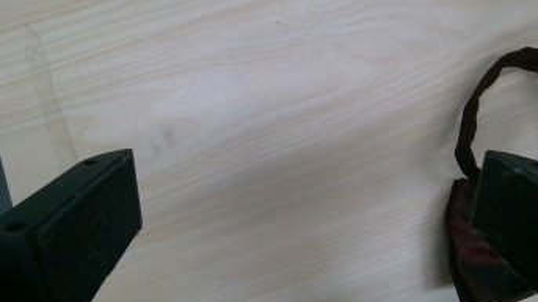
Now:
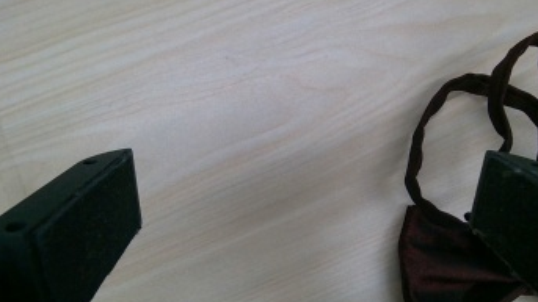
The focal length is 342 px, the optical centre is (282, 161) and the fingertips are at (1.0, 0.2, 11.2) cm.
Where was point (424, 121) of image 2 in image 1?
[476, 95]
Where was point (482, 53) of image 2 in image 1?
out of view
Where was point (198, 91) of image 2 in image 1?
[247, 54]
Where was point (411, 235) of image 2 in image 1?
[459, 207]
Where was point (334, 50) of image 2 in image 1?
[387, 20]
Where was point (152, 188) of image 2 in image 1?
[198, 147]
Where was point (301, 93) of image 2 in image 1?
[351, 61]
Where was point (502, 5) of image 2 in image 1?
out of view
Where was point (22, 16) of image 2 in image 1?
out of view
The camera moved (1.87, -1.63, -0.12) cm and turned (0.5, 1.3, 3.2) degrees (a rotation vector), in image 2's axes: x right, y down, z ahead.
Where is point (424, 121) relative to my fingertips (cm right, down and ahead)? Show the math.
Match in image 1: (476, 95)
Lens distortion: small
With the camera's turn undone = (476, 95) rotated by (-0.5, -1.3, -3.2) degrees = (462, 89)
Shift in x = 462 - 424 = 38 px
Pixels from centre = 462 - 282 = 180 px
Depth = (focal length × move right - pixels from centre × move ahead) / shift = (342 × 1.87 - 180 × (-0.12)) / 38 = (639.54 - (-21.6)) / 38 = 661.14 / 38 = 17.4 cm
Right of the camera = (x - centre x) × depth / focal length = (424 - 282) × 17.4 / 342 = 7.2 cm
Down from the camera = (y - centre y) × depth / focal length = (121 - 161) × 17.4 / 342 = -2.0 cm
From the fingertips = (right, down, depth) - fingertips = (7.2, -2.0, 17.4) - (1.0, 0.2, 11.2) = (6.2, -2.2, 6.2) cm
Would closing now pinch that exact spot? no
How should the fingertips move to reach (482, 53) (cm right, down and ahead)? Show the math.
Match in image 1: out of view, so can't triangulate
Depth by eye ≈ 18.1 cm
Right of the camera = (x - centre x) × depth / focal length = (482 - 282) × 18.1 / 342 = 10.6 cm
Down from the camera = (y - centre y) × depth / focal length = (53 - 161) × 18.1 / 342 = -5.7 cm
From the fingertips = (right, down, depth) - fingertips = (10.6, -5.7, 18.1) - (1.0, 0.2, 11.2) = (9.6, -5.9, 6.9) cm
Would closing now pinch that exact spot? no
